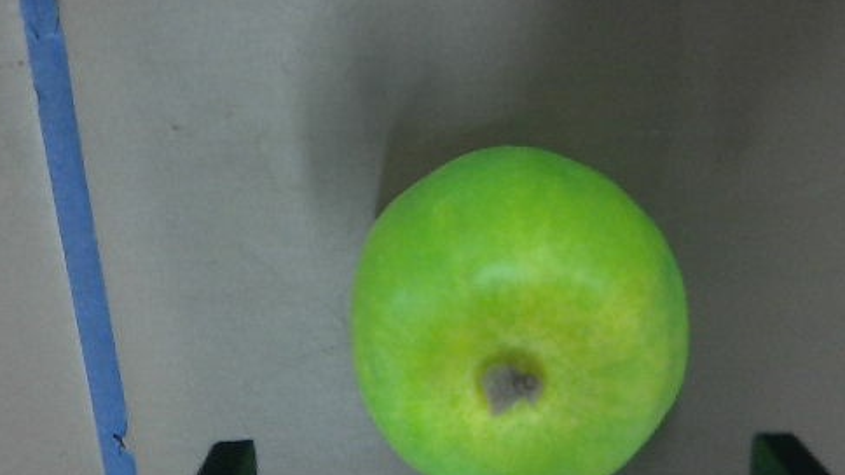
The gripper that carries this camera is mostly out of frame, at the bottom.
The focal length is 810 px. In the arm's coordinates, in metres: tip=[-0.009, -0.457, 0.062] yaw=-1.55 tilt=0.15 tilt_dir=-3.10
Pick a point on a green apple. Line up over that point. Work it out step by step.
Green apple: at (522, 308)
Going straight down, the gripper lands at: (495, 425)
Offset right in the image: about 0.007 m
Offset up in the image: about 0.026 m
Image right, in the arm's axes = (cos(yaw), sin(yaw)) = (cos(-1.55), sin(-1.55)) = (0.021, -1.000)
Image up, in the arm's axes = (-sin(yaw), cos(yaw)) = (1.000, 0.021)
Move = offset right * image right + offset up * image up = 0.007 * (0.021, -1.000) + 0.026 * (1.000, 0.021) = (0.026, -0.006) m
New position = tip + move = (-0.009, -0.457) + (0.026, -0.006) = (0.017, -0.463) m
Length of the move = sqrt(0.026^2 + (-0.006)^2) = 0.027 m
Lined up before moving (within 0.02 m)? 0.027 >= 0.02, so no
